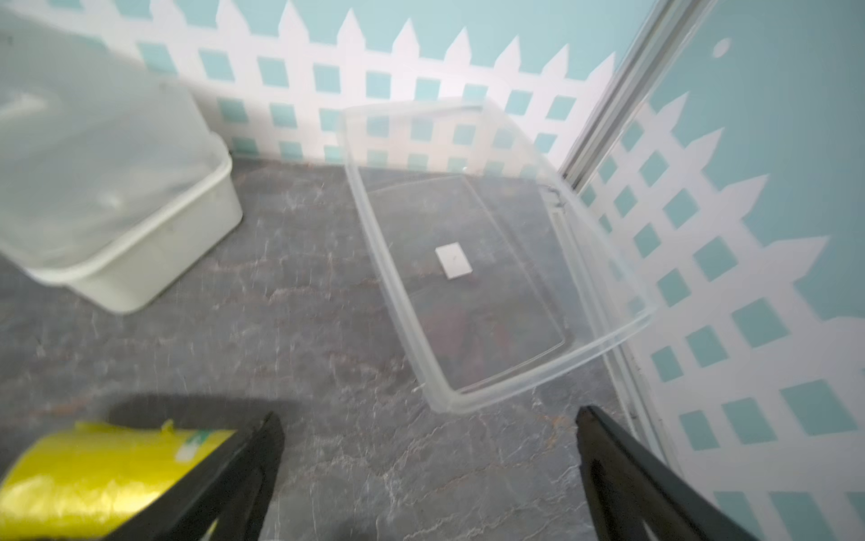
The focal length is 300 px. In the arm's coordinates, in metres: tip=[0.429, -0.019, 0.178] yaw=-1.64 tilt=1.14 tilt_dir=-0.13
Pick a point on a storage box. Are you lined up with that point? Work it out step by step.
Storage box: pixel (512, 290)
Spot straight below the gripper: (394, 485)
Offset right in the picture ~ 0.121 m
Offset up in the picture ~ 0.175 m
Picture right, in the arm's axes = (cos(yaw), sin(yaw)) = (cos(-1.64), sin(-1.64)) = (-0.069, -0.998)
Picture up, in the arm's axes = (-sin(yaw), cos(yaw)) = (0.998, -0.069)
Move = offset right * picture right + offset up * picture up = 0.121 * (-0.069, -0.998) + 0.175 * (0.998, -0.069) = (0.166, -0.133) m
Target = tip + move = (0.429, -0.019) + (0.166, -0.133) = (0.595, -0.152) m
Distance to move = sqrt(0.166**2 + (-0.133)**2) = 0.213 m
Lined up (within 0.02 m)? 0.213 >= 0.02, so no
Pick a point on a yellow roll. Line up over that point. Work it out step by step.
Yellow roll: pixel (94, 472)
Spot straight below the gripper: (394, 485)
Offset right in the picture ~ -0.173 m
Offset up in the picture ~ -0.003 m
Picture right, in the arm's axes = (cos(yaw), sin(yaw)) = (cos(-1.64), sin(-1.64)) = (-0.069, -0.998)
Picture up, in the arm's axes = (-sin(yaw), cos(yaw)) = (0.998, -0.069)
Move = offset right * picture right + offset up * picture up = -0.173 * (-0.069, -0.998) + (-0.003) * (0.998, -0.069) = (0.009, 0.173) m
Target = tip + move = (0.429, -0.019) + (0.009, 0.173) = (0.438, 0.154) m
Distance to move = sqrt(0.009**2 + 0.173**2) = 0.173 m
Lined up before the move (within 0.02 m)? 0.173 >= 0.02, so no
